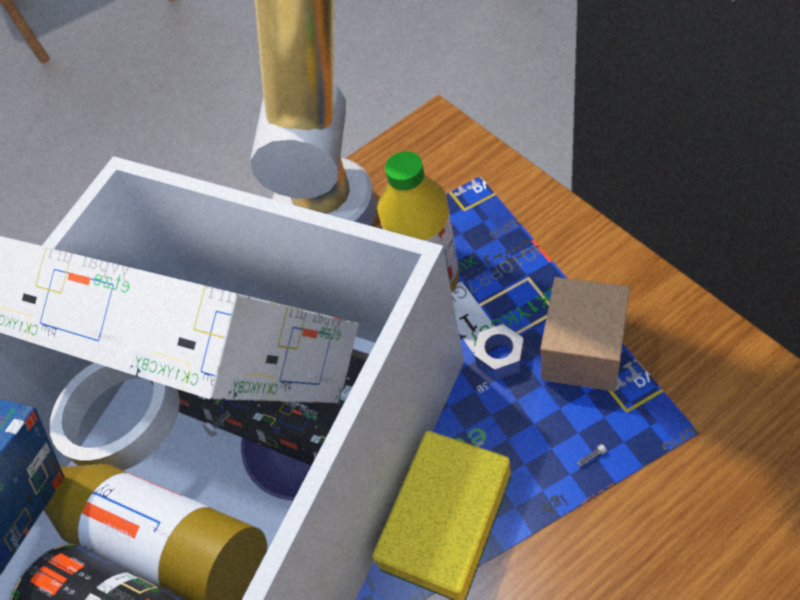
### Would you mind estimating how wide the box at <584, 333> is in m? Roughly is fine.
Somewhere near 0.06 m.

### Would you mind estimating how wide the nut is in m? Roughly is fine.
Somewhere near 0.04 m.

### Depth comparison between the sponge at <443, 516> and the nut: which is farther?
The nut, by depth.

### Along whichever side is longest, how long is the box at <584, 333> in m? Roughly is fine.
0.09 m, roughly.

